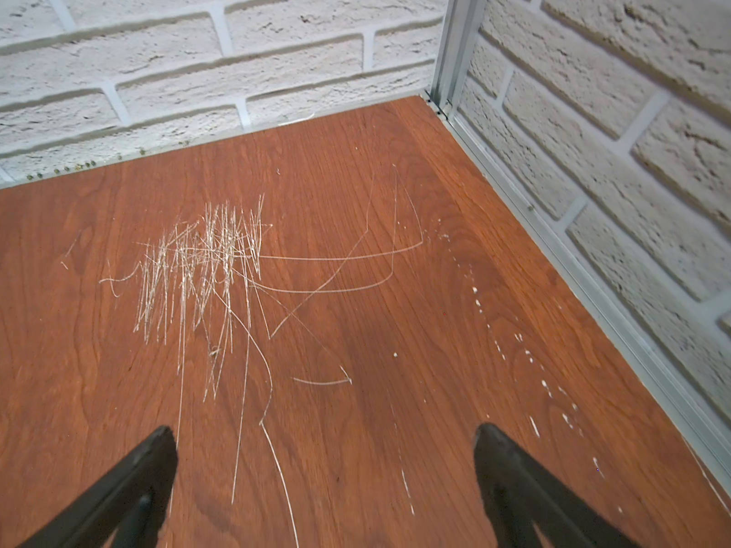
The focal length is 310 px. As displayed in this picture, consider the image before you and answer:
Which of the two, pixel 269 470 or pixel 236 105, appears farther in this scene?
pixel 236 105

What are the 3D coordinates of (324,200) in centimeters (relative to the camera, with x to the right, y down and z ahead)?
(-4.4, -7.2, 31.9)

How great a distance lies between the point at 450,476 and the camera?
19.7cm

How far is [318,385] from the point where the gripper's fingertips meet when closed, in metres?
0.130

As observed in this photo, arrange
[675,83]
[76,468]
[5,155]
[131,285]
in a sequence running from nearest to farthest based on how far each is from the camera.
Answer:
[76,468], [675,83], [131,285], [5,155]

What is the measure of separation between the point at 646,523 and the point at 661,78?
10.35 inches

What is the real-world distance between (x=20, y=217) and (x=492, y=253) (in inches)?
19.66

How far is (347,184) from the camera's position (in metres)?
0.331

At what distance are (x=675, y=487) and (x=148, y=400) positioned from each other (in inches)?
13.30

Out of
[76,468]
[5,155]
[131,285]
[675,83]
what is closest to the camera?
[76,468]

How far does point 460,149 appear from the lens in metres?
0.364

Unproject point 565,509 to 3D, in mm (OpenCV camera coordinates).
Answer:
(40, 44, 68)

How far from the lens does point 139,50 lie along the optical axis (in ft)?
1.002

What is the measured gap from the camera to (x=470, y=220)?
12.09 inches

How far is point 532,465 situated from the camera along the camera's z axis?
7.9 cm

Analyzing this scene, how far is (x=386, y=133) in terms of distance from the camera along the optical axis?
14.95 inches

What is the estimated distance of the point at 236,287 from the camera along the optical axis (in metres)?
0.261

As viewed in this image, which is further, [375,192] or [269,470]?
[375,192]

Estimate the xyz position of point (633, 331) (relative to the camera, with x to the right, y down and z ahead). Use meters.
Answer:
(0.219, 0.044, 0.283)

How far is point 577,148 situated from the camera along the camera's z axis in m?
0.302

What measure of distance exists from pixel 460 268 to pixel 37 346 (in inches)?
14.30

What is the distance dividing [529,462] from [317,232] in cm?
24.7

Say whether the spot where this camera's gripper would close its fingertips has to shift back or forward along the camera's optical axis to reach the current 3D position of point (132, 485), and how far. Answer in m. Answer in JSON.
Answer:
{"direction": "back", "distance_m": 0.026}

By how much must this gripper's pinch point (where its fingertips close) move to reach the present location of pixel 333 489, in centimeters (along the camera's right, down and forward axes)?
(-1.0, 7.4, 9.4)

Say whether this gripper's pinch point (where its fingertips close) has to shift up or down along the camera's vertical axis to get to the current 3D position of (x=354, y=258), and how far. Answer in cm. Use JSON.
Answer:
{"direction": "up", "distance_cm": 6.3}

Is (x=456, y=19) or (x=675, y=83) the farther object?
(x=456, y=19)

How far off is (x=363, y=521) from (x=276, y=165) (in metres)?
0.320
